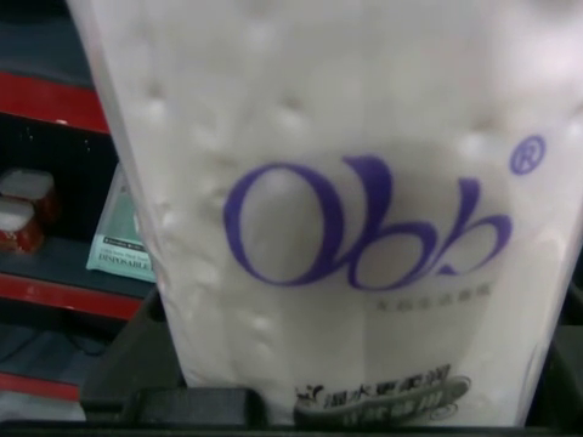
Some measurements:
Query: The spot at (34, 268): less than 100 cm from camera? Write 1 for yes and 0 for no.
Result: 1
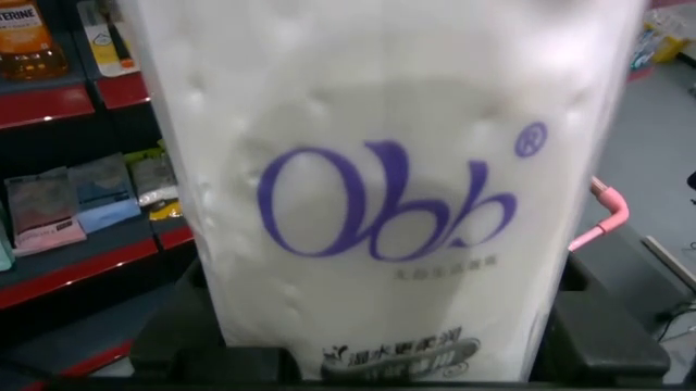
Query: The spot at (692, 201): less than 100 cm from camera? Write 1 for yes and 0 for no.
Result: 0
